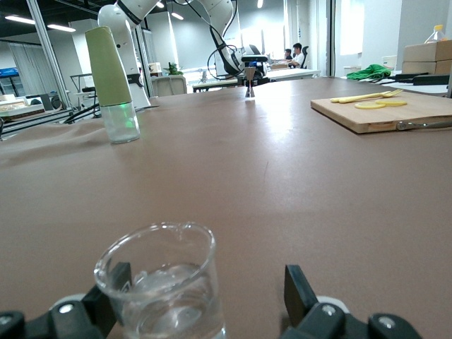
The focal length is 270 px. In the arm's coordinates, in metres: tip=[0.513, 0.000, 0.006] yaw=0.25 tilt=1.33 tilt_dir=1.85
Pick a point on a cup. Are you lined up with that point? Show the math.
Cup: pixel (162, 290)
Spot straight below the gripper: (210, 270)
Error right in the image ≈ -0.015 m
Error up in the image ≈ -0.040 m
Image right, in the arm's axes = (cos(yaw), sin(yaw)) = (cos(0.25), sin(0.25)) = (0.969, 0.247)
Image up, in the arm's axes = (-sin(yaw), cos(yaw)) = (-0.247, 0.969)
Move = error right × image right + error up × image up = -0.015 × (0.969, 0.247) + (-0.040) × (-0.247, 0.969) = (-0.005, -0.042) m
New position = tip + move = (0.513, 0.000) + (-0.005, -0.042) = (0.508, -0.042) m
Distance to move = √((-0.005)² + (-0.042)²) = 0.042 m
Lined up (within 0.02 m)? 0.042 ≥ 0.02, so no
